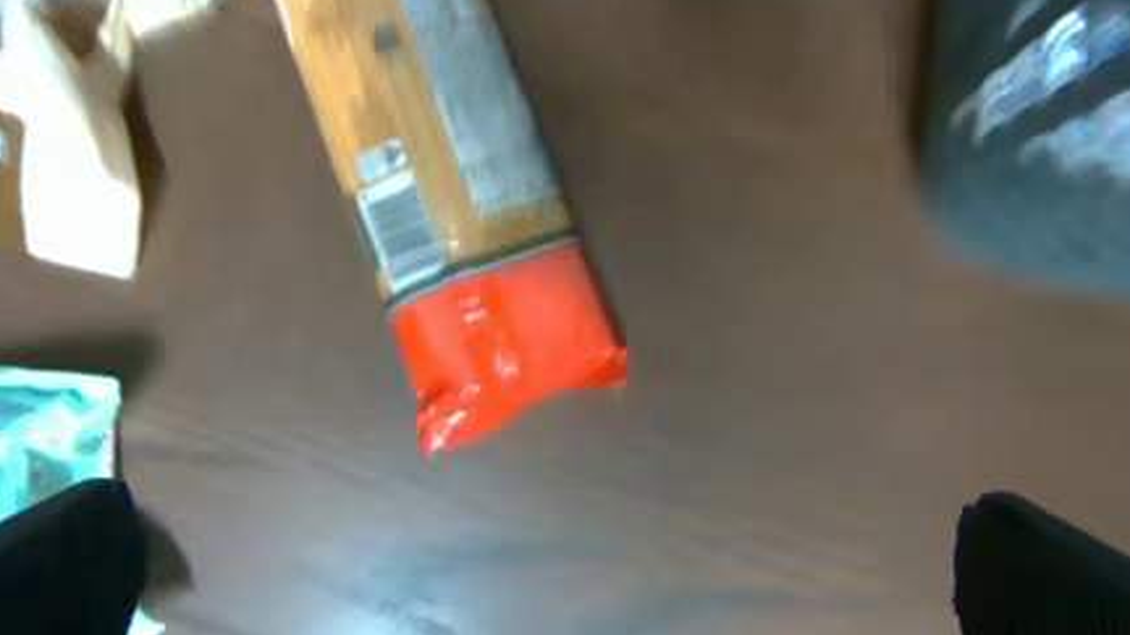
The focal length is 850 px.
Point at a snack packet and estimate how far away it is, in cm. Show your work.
Position in the image: (423, 114)
Opposite edges: (317, 114), (503, 51)
Size in pixels = sqrt((503 - 317)^2 + (114 - 51)^2) = 196 px
True size: about 8.3 cm
Depth = focal length * true size / size in pixels = 850 * 8.3 / 196 = 36.0 cm
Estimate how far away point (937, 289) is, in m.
0.38
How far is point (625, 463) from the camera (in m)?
0.36
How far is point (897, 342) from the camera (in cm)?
37.4
